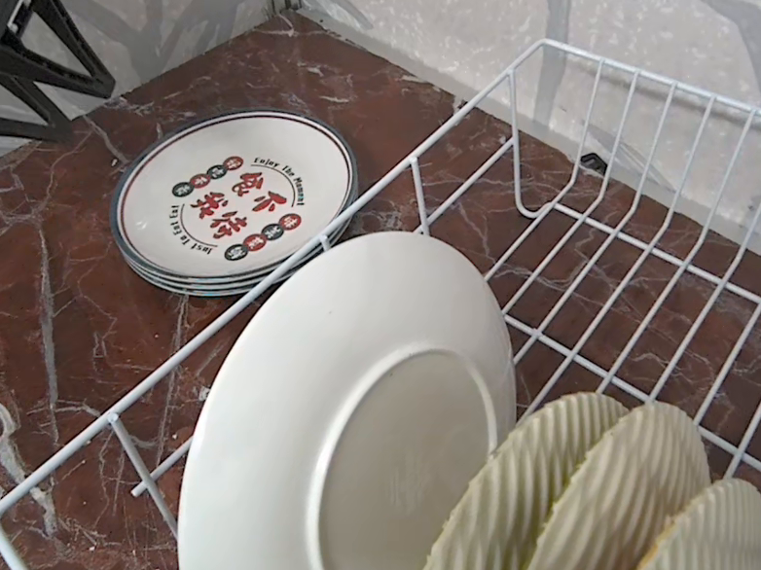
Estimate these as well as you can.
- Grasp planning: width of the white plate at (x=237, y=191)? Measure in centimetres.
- I'd estimate 20.0cm.
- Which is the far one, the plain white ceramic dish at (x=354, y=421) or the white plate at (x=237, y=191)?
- I'd go with the white plate.
